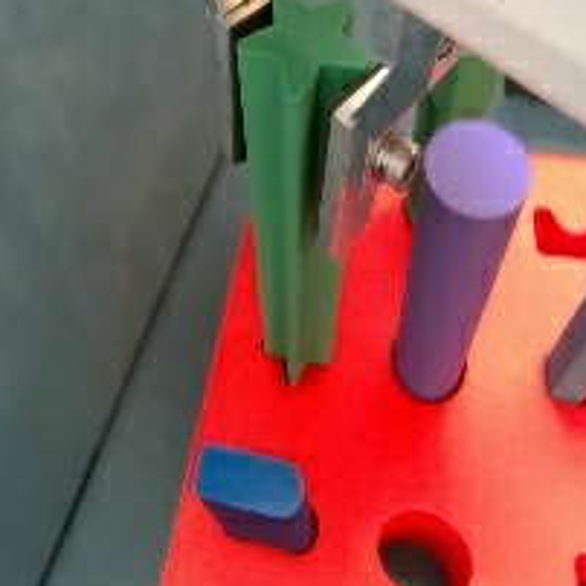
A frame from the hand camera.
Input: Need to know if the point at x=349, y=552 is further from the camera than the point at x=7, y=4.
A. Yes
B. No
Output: B
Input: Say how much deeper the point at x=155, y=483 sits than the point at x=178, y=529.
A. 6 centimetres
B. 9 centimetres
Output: A
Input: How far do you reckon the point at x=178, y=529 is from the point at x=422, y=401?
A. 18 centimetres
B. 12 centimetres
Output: B
